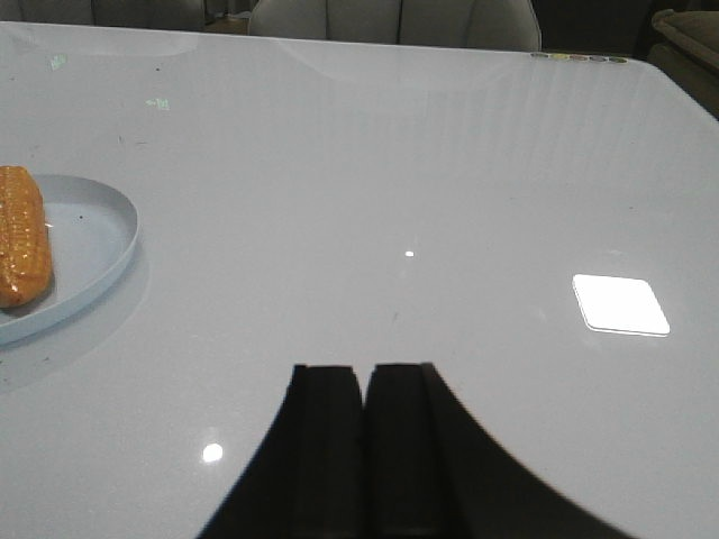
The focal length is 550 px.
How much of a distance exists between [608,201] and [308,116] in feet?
1.032

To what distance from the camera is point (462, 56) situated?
0.802 meters

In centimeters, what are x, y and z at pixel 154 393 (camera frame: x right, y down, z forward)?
(-10.5, 7.2, 29.1)

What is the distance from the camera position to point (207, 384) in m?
0.297

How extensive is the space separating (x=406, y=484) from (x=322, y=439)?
0.048ft

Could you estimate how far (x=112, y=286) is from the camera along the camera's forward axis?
14.21 inches

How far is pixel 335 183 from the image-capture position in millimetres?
482

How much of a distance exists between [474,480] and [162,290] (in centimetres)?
31.9

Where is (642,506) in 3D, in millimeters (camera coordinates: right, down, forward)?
(129, 113, 251)

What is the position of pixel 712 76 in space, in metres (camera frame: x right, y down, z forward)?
(0.817, -0.411, 1.276)

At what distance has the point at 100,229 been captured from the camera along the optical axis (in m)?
0.412

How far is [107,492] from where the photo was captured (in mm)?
246

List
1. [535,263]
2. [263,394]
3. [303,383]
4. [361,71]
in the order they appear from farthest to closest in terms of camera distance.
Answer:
[361,71] → [535,263] → [263,394] → [303,383]

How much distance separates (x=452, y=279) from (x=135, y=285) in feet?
0.691

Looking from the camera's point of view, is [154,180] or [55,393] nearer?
[55,393]

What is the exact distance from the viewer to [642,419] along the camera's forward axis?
0.953 feet

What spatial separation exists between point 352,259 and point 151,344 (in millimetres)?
145

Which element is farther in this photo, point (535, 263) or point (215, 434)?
point (535, 263)

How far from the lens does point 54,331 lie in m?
0.326

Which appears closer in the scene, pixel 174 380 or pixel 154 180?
pixel 174 380

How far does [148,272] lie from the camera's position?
37.4cm

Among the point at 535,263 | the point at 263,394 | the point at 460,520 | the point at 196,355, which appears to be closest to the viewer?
the point at 460,520

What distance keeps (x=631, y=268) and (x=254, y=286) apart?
26.6cm
